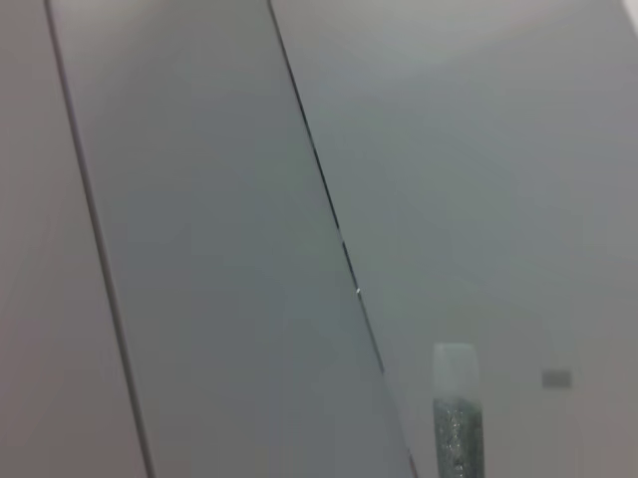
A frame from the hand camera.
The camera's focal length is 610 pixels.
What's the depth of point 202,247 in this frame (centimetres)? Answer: It's 54.3cm away.
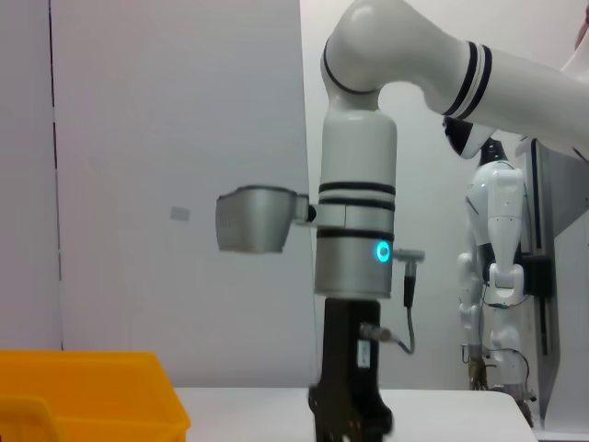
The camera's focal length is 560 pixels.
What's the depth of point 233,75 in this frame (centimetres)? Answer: It's 86.5cm away.
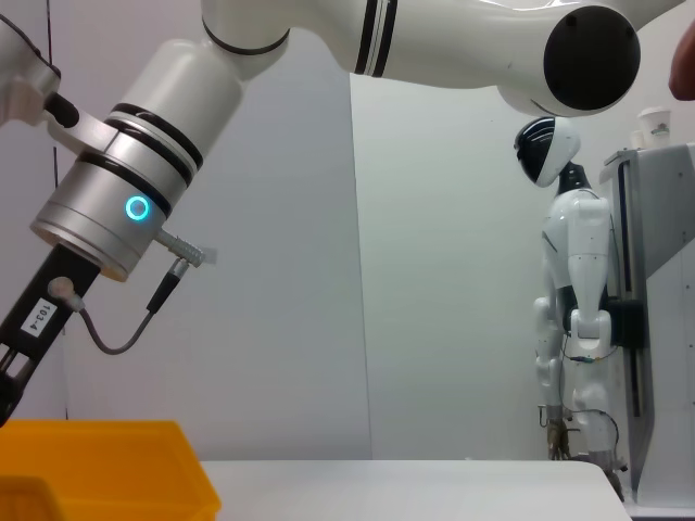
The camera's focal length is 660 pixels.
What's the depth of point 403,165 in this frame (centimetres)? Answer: It's 271.4cm away.
